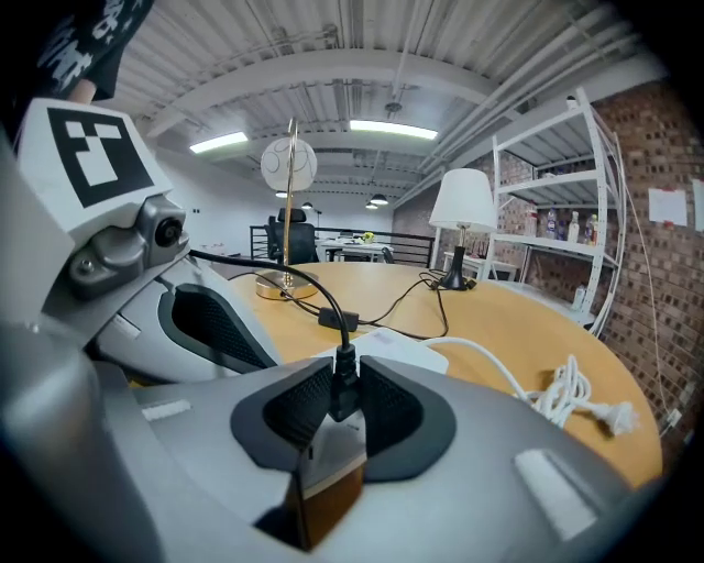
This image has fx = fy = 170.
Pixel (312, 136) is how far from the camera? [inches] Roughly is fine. Approximately 97 in.
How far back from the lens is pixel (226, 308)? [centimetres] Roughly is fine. Approximately 9 cm.
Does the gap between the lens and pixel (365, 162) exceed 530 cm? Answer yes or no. No.
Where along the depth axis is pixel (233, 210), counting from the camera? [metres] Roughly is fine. Approximately 3.77 m.
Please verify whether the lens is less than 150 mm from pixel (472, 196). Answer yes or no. No.
